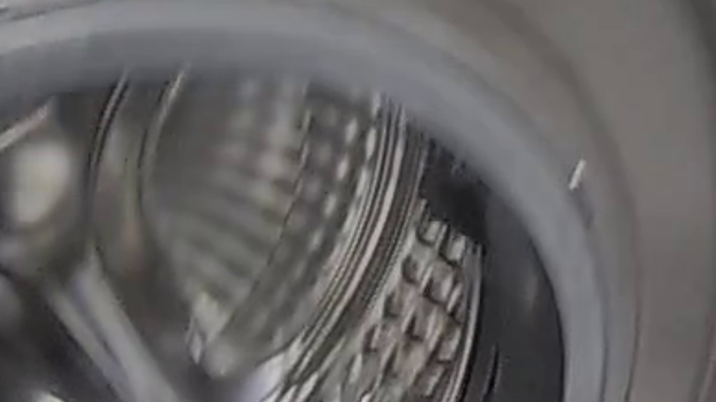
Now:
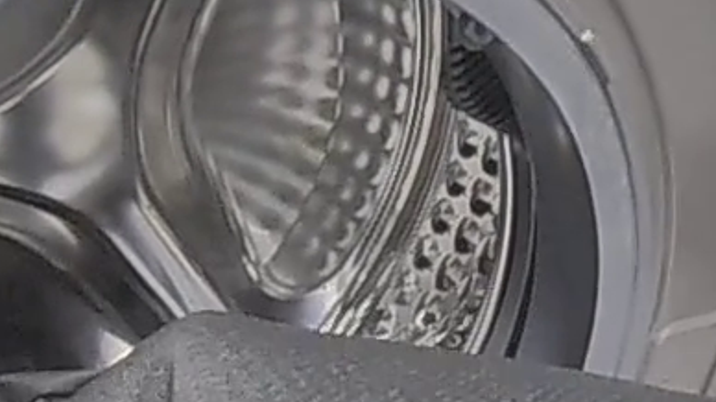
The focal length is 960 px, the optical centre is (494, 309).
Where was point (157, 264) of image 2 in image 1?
[101, 332]
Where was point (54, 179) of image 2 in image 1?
[2, 242]
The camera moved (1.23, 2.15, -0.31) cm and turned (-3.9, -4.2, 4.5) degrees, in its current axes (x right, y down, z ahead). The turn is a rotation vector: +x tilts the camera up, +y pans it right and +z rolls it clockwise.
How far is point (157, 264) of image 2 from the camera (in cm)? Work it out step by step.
Same point in image 1: (101, 332)
Lens distortion: too large to triangulate
Estimated depth ≈ 55.1 cm
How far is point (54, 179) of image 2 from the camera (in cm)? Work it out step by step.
Same point in image 1: (2, 242)
Lens distortion: too large to triangulate
Estimated depth ≈ 49.4 cm
